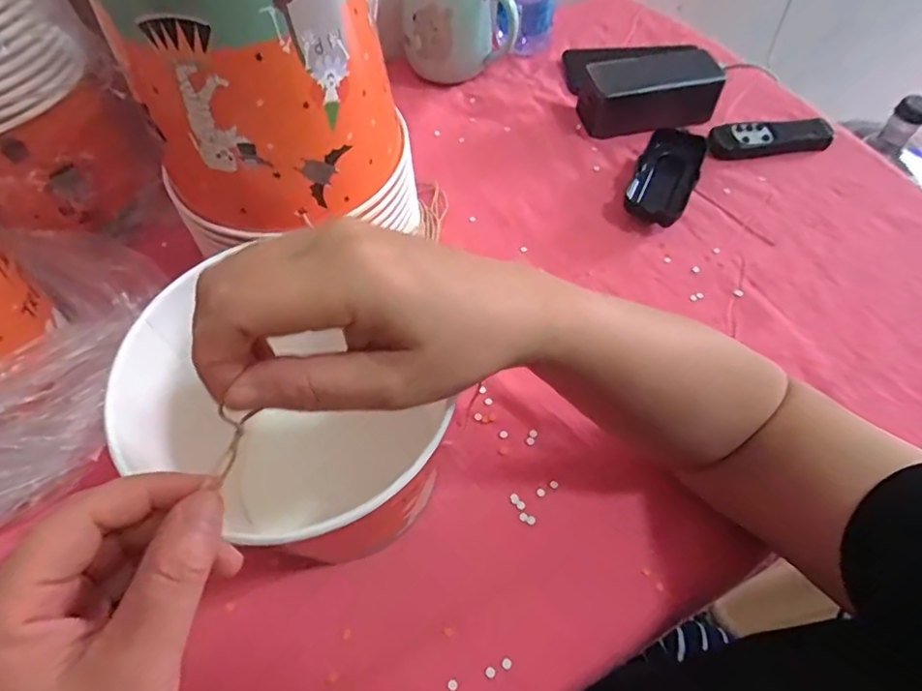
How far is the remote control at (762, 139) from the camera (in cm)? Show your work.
Edges: (706, 142), (834, 134)
Physical span across the view ≈ 12.5 cm
Apparent span = √((834 - 706)² + (142 - 134)²) = 128 px
Focal length ≈ 560 px
Distance = focal length · physical span / apparent span = 560 · 12.5 / 128 = 54.7 cm
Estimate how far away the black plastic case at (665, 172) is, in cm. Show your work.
Edges: (685, 130), (648, 223)
Physical span across the view ≈ 9.0 cm
Apparent span = √((685 - 648)² + (223 - 130)²) = 100 px
Distance = focal length · physical span / apparent span = 560 · 9.0 / 100 = 50.4 cm
